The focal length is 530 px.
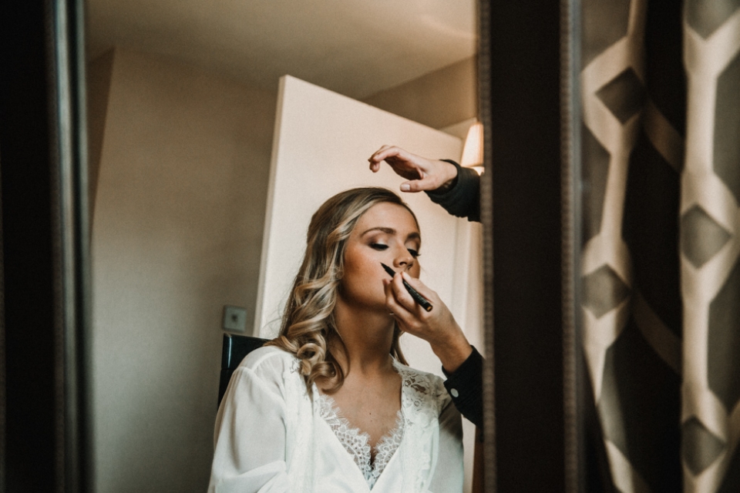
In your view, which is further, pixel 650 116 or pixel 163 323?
pixel 163 323

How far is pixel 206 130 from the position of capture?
826 mm

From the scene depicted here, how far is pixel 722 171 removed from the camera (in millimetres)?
347

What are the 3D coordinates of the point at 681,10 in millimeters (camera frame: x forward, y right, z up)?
(381, 225, 171)

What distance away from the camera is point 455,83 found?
1022 millimetres

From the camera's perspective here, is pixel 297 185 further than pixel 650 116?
Yes

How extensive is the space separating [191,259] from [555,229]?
0.64 metres

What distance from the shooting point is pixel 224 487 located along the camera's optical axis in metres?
0.59

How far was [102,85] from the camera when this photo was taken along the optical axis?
74 cm

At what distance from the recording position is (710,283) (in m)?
0.34

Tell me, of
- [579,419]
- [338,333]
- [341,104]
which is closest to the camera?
[579,419]

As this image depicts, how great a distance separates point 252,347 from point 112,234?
0.27m

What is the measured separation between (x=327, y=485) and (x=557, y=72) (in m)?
0.49

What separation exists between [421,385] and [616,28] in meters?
0.49

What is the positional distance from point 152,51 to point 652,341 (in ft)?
2.51

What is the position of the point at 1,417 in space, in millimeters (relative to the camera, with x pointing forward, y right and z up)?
(565, -395, -183)

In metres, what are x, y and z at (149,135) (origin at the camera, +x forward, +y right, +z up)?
(0.81, -0.34, 0.17)

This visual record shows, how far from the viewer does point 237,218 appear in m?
1.01

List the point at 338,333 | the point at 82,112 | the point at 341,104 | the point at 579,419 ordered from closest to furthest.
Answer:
the point at 579,419 → the point at 82,112 → the point at 338,333 → the point at 341,104

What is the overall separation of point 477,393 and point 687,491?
26 cm

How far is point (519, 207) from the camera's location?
375 mm

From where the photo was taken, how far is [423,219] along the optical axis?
2.65 ft

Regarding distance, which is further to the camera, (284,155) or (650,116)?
(284,155)
